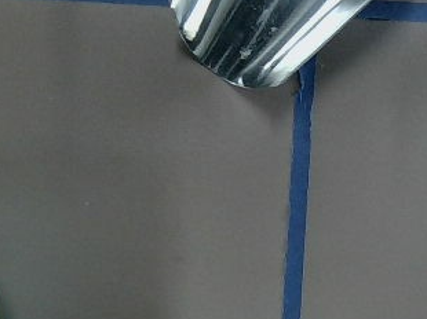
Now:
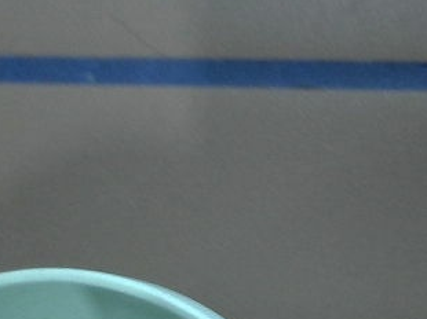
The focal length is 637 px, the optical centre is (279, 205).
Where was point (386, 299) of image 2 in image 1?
out of view
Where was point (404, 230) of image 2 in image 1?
out of view
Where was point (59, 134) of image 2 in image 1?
out of view
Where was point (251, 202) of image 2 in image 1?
out of view
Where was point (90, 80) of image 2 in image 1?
out of view
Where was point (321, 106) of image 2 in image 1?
out of view
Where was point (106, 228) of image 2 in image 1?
out of view
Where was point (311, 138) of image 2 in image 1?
out of view
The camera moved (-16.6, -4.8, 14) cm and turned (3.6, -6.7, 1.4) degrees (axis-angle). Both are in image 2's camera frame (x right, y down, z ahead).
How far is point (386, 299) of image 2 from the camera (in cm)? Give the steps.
Match in image 1: out of view, so can't triangulate
Depth by eye ≈ 21.9 cm
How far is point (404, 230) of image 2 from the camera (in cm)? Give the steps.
Match in image 1: out of view, so can't triangulate
Depth by eye ≈ 21.8 cm
